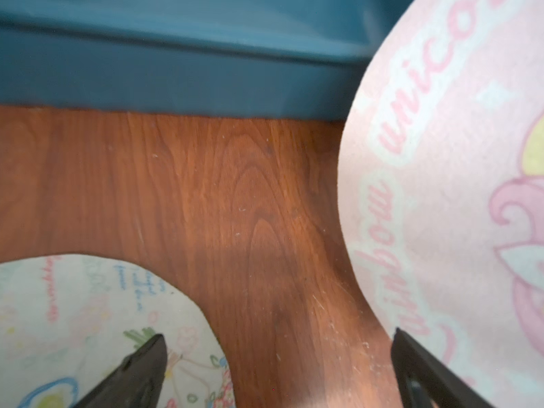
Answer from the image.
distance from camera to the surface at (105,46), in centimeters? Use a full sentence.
From where the picture was taken, the surface at (105,46) is about 11.4 cm away.

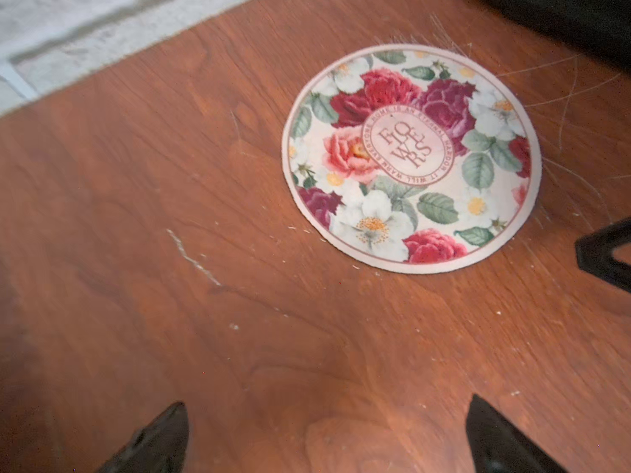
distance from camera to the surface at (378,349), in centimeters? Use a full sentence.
From where the picture was taken, the surface at (378,349) is about 16.4 cm away.

